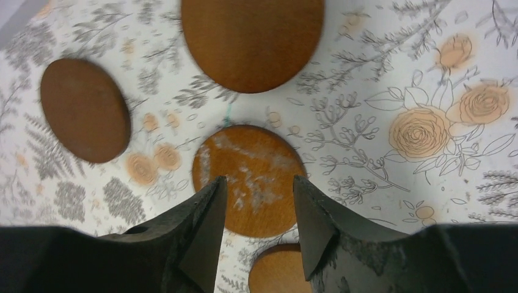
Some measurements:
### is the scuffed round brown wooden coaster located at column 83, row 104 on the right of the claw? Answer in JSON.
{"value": false}

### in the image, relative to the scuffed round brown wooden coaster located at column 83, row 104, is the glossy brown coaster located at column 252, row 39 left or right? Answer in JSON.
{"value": "right"}

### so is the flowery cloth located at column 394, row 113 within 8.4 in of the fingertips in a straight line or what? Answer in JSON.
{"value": true}

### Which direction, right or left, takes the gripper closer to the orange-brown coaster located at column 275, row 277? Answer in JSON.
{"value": "right"}

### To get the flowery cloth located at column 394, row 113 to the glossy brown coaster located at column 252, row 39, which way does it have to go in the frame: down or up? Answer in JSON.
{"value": "up"}

